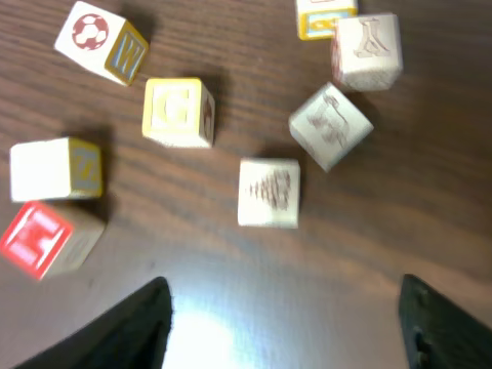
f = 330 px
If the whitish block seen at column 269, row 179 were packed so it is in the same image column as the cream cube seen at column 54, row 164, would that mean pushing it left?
yes
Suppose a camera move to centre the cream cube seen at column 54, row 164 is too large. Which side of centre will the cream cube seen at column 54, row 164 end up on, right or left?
right
